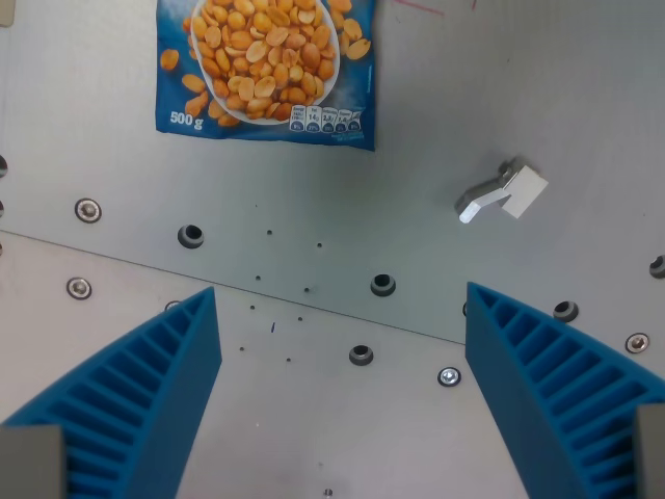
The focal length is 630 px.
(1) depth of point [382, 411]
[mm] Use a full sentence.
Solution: The camera is separated from point [382, 411] by 509mm.
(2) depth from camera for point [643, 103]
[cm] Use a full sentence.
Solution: Seen from the camera, point [643, 103] lies at a depth of 40.4cm.
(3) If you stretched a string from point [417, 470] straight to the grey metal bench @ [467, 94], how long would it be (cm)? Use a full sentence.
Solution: The segment joining point [417, 470] and the grey metal bench @ [467, 94] has a length of 31.3cm.
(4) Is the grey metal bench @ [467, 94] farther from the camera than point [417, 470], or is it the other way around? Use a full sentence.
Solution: Comparing how far the grey metal bench @ [467, 94] and point [417, 470] are from the camera, the farther is point [417, 470].
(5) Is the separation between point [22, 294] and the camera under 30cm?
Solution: No.
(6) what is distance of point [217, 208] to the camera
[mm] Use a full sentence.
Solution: In camera coordinates, point [217, 208] has a depth of 432mm.
